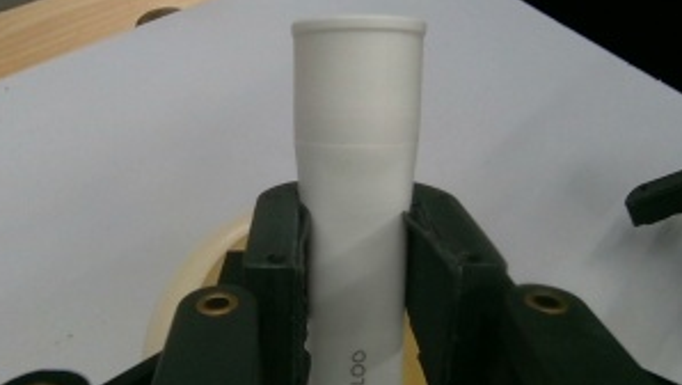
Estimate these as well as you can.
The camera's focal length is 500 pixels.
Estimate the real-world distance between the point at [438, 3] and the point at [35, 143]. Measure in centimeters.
My estimate is 32.1 centimeters.
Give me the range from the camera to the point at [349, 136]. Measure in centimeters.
I'd estimate 8.0 centimeters.
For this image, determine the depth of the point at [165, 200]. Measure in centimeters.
Maybe 26.2 centimeters.
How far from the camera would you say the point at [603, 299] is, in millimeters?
Around 274 millimeters.
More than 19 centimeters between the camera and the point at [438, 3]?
yes
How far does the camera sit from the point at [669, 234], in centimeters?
The camera is 30.9 centimeters from the point at [669, 234].
